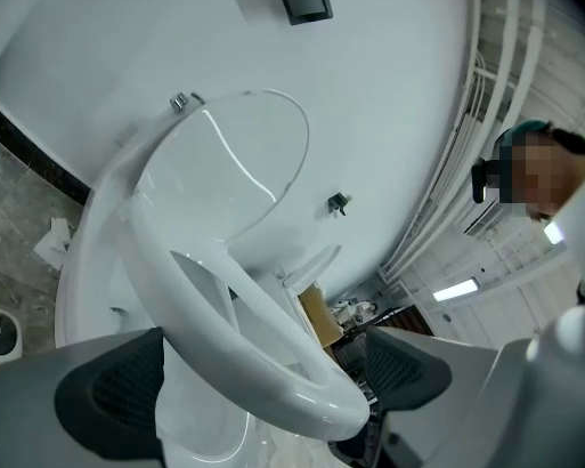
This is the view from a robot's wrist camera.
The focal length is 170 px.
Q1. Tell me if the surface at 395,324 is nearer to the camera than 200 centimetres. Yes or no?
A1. No

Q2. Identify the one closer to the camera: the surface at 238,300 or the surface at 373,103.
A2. The surface at 373,103

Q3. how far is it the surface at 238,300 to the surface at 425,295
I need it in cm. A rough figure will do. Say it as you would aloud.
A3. Four hundred twenty-two centimetres

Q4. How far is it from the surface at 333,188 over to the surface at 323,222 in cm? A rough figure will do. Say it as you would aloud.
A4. Thirty-two centimetres

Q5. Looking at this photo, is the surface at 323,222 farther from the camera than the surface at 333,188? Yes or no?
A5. Yes

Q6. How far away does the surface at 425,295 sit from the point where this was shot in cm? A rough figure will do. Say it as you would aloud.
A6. Three hundred thirty-nine centimetres

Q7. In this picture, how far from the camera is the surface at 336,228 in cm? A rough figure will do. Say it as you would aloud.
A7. One hundred sixty centimetres

